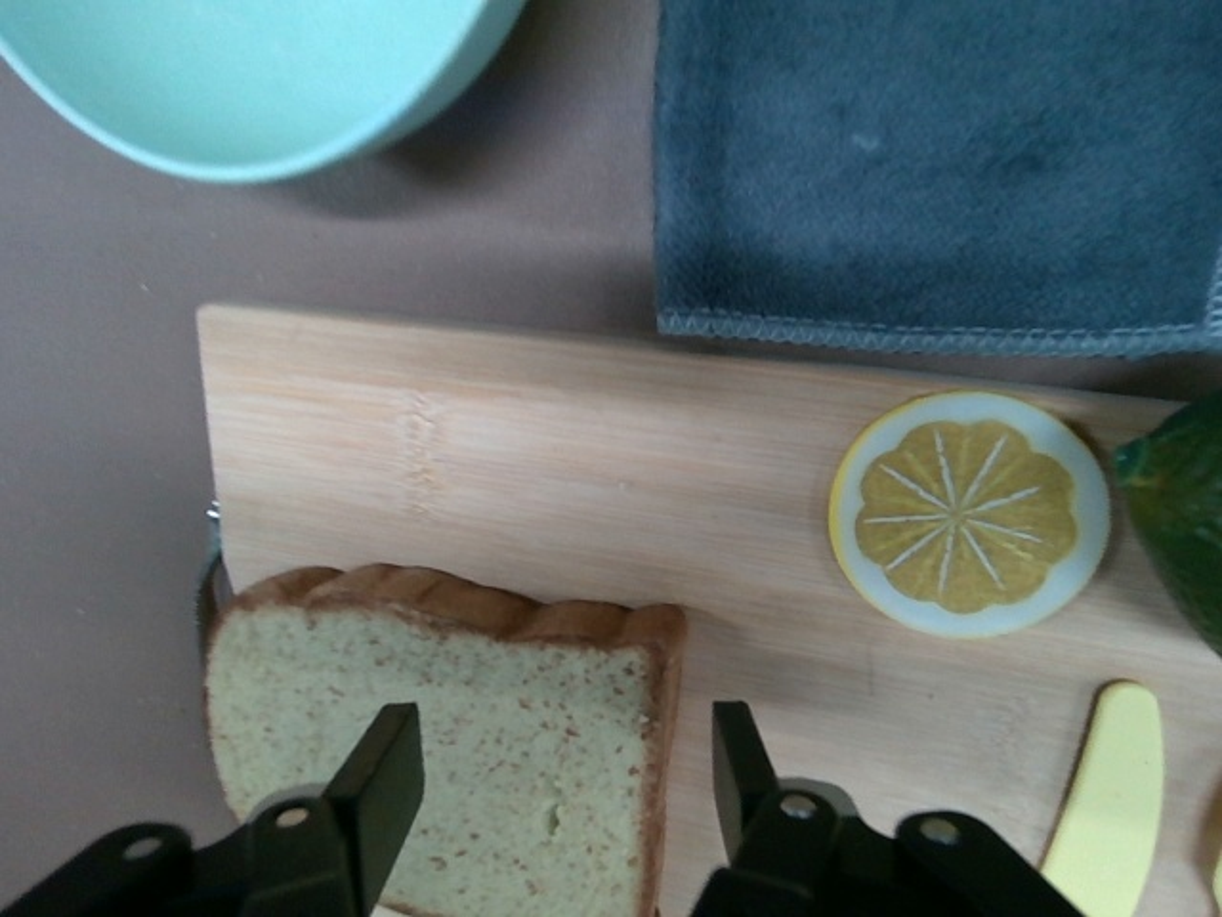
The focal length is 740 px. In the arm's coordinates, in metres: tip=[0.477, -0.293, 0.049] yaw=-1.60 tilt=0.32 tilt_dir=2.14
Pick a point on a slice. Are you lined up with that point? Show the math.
Slice: pixel (459, 725)
Going straight down, the gripper lands at: (596, 671)
Gap right in the picture ≈ -0.040 m
Gap up in the picture ≈ -0.023 m
Picture right, in the arm's axes = (cos(yaw), sin(yaw)) = (cos(-1.60), sin(-1.60)) = (-0.029, -1.000)
Picture up, in the arm's axes = (-sin(yaw), cos(yaw)) = (1.000, -0.029)
Move = gap right × picture right + gap up × picture up = -0.040 × (-0.029, -1.000) + (-0.023) × (1.000, -0.029) = (-0.022, 0.041) m
New position = tip + move = (0.477, -0.293) + (-0.022, 0.041) = (0.455, -0.252) m
Distance to move = √((-0.022)² + 0.041²) = 0.047 m
Lined up (within 0.02 m)? 0.047 ≥ 0.02, so no
